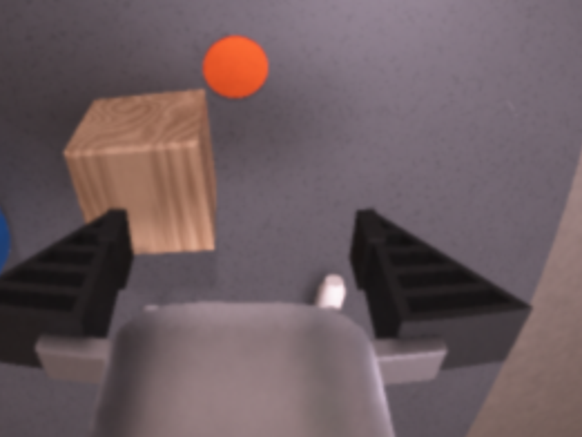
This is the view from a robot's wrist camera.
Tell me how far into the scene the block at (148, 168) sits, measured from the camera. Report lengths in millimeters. ~157 mm
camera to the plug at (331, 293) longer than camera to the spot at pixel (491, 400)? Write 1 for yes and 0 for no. 0
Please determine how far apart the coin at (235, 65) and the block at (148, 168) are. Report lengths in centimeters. ~5.7 cm
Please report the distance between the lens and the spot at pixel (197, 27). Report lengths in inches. ~6.9 in
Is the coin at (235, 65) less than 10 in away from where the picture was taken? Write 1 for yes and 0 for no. 1
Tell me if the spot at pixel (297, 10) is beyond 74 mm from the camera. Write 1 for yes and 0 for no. 1
